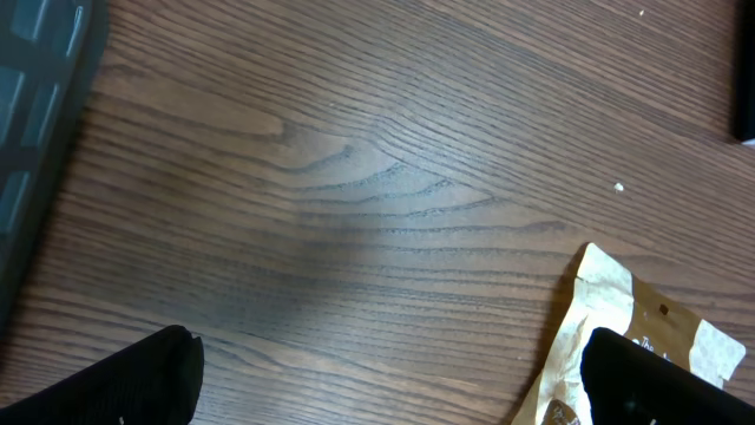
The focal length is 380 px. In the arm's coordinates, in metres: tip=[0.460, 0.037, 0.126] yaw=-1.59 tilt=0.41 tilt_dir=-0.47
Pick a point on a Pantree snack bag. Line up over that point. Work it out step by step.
Pantree snack bag: at (617, 302)
Where the gripper would land: (334, 251)
Gap right in the image: about 0.196 m
Gap up in the image: about -0.040 m
Image right, in the arm's axes = (cos(yaw), sin(yaw)) = (cos(-1.59), sin(-1.59)) = (-0.019, -1.000)
Image up, in the arm's axes = (-sin(yaw), cos(yaw)) = (1.000, -0.019)
Move = gap right * image right + gap up * image up = 0.196 * (-0.019, -1.000) + (-0.040) * (1.000, -0.019) = (-0.044, -0.195) m
Target = tip + move = (0.460, 0.037) + (-0.044, -0.195) = (0.416, -0.158) m
Length of the move = sqrt((-0.044)^2 + (-0.195)^2) = 0.200 m
Lined up to begin with (within 0.02 m)? 0.200 >= 0.02, so no
